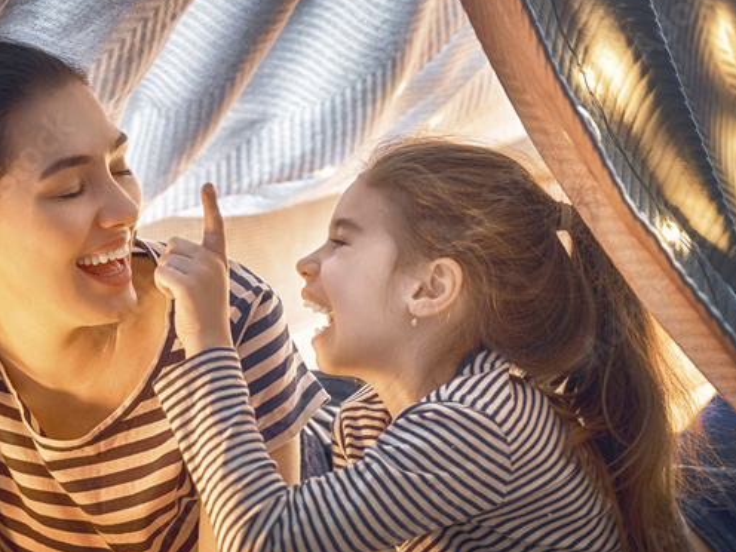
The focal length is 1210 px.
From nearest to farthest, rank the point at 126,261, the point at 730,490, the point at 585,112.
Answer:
1. the point at 585,112
2. the point at 126,261
3. the point at 730,490

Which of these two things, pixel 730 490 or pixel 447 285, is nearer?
pixel 447 285

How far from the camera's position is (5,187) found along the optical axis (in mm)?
1150

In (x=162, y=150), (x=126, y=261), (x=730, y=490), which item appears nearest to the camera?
(x=126, y=261)

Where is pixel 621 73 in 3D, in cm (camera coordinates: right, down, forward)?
(22, -18, 109)

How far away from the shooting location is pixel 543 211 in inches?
48.9

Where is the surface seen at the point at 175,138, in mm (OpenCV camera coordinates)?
(-274, -196, 1710)

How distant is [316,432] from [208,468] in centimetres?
51

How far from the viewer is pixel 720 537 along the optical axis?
1.34 meters

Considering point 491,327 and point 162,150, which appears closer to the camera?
point 491,327

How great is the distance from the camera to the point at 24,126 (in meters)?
1.16

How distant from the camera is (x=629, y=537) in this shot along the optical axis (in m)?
1.20

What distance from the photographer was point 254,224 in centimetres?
201

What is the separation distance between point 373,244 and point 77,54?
40cm

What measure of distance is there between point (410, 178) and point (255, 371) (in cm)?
25

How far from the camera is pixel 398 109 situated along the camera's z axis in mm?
2028

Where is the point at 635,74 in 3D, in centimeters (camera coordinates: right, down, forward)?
(24, -18, 109)

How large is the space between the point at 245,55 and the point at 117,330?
503mm

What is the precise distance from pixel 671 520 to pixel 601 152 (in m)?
0.42

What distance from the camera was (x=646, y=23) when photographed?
111cm

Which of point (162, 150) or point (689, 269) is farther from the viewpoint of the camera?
point (162, 150)

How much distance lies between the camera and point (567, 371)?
1.18 meters

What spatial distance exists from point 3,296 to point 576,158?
0.59 metres
